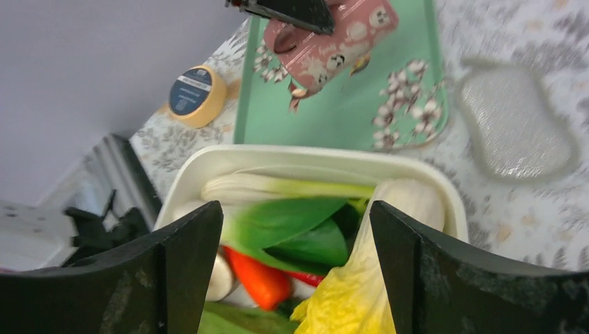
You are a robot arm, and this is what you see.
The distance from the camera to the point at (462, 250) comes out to 8.4 cm.
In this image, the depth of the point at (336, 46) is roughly 30.3 cm.
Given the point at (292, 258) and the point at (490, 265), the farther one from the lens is the point at (292, 258).
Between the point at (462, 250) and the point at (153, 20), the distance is 63.2 cm.
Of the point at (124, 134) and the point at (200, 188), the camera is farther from the point at (124, 134).
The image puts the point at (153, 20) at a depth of 54.7 cm.
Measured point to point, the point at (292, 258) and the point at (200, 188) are 17.9 cm apart.
